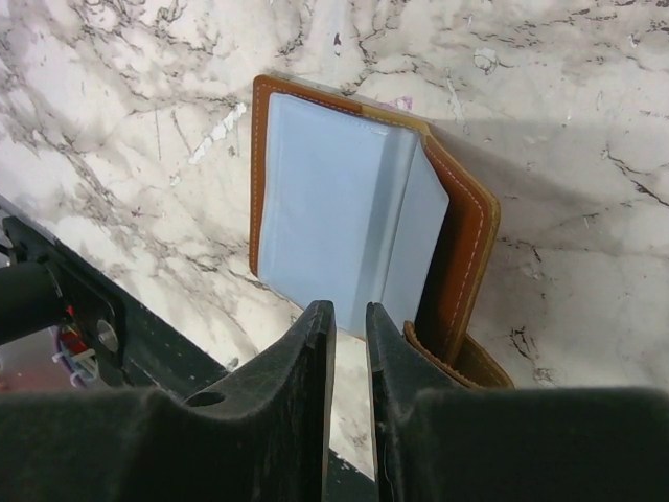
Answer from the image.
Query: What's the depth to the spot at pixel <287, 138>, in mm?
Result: I'd estimate 181 mm.
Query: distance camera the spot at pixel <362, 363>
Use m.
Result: It's about 0.223 m away.
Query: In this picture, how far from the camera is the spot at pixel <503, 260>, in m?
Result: Approximately 0.162 m.
